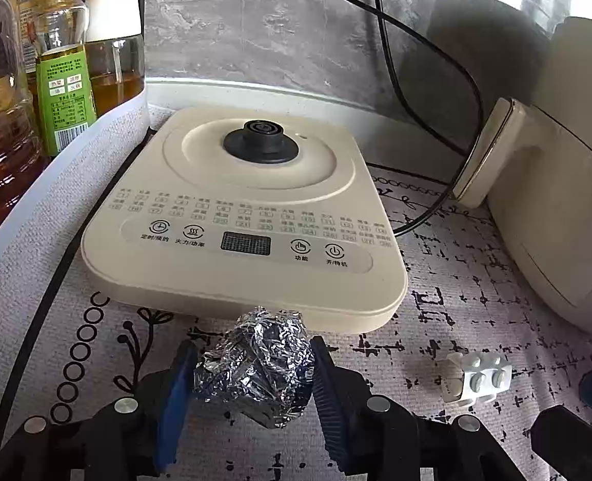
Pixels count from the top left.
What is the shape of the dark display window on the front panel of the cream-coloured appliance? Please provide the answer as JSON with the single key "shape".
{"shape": "rectangular"}
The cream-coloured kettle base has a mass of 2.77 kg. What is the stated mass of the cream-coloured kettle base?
2.77 kg
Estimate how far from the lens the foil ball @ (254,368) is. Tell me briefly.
Estimated at 4 inches.
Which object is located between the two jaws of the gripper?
A crumpled ball of silver foil
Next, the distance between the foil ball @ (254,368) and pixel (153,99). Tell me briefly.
roughly 11 inches
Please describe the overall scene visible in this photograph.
A gripper holds a crumpled ball of silver foil above a surface covered with a patterned, light-coloured cloth. Behind it is a cream-coloured electric kettle base with a control panel, with bottles to the left and a large cream-coloured vessel with a handle to the right. A black cable hangs in front of a grey, marbled backdrop.
